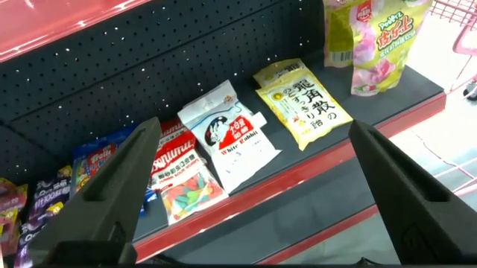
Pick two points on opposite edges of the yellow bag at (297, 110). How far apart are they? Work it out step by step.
Actual size ≈ 12.6 cm
Endpoints: (282, 122), (325, 89)
Size in the image = sqrt((325 - 282)^2 + (122 - 89)^2) = 54 px
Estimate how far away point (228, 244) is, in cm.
80.6
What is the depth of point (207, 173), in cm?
49.4
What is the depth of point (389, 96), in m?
0.545
